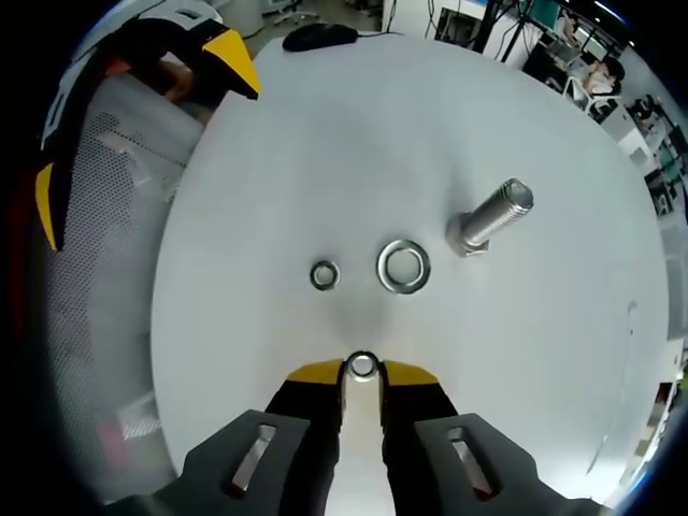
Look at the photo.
how far away is the surface at (294, 316) from the camera in this shot
[inches]
5.4
What's the camera depth reading for the surface at (398, 102) (inches)?
7.0
Find the distance between the surface at (292, 145) and the camera. [inches]
6.6
